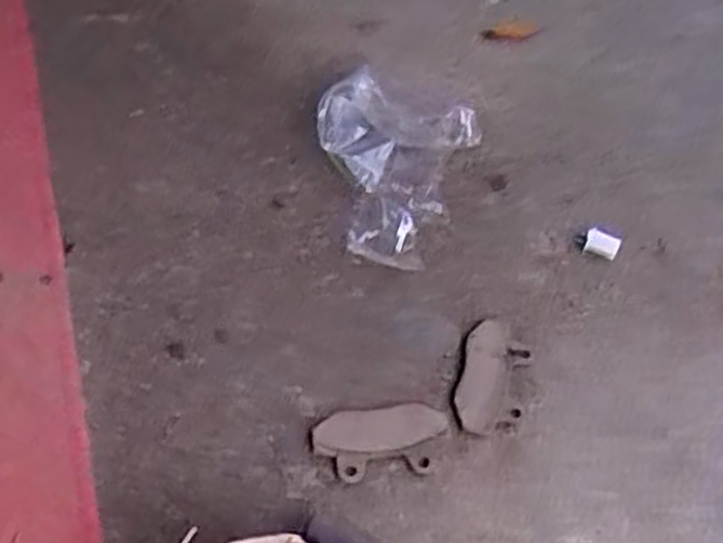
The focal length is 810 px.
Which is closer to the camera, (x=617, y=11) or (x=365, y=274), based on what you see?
(x=365, y=274)

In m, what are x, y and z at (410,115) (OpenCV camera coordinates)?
(0.031, -0.101, 0.525)

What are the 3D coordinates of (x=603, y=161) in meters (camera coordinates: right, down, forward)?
(0.158, -0.072, 0.537)

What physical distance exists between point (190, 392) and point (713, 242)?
1.074 ft

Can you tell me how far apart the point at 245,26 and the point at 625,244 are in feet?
1.00

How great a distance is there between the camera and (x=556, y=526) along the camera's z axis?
418 millimetres

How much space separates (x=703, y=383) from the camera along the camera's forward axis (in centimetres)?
45.6

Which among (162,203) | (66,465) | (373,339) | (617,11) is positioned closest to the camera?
(66,465)

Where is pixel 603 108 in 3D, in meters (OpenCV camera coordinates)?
(0.165, -0.111, 0.560)

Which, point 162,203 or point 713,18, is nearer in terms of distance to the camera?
point 162,203

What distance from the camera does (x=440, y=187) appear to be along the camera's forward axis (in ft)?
1.72

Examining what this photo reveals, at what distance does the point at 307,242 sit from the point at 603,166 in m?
0.20

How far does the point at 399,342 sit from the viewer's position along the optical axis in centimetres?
47.3

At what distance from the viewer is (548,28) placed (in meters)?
0.57

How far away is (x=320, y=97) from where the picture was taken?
53.6cm

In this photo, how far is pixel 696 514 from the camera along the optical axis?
1.377 feet

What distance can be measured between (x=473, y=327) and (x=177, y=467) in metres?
0.18

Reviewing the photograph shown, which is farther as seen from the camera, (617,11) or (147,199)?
(617,11)

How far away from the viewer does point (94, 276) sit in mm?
488

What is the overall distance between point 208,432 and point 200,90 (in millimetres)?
271

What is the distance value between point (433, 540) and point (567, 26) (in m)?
0.37

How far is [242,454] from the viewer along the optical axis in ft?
1.42

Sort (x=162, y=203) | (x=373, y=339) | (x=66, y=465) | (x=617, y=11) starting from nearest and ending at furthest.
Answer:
(x=66, y=465)
(x=373, y=339)
(x=162, y=203)
(x=617, y=11)
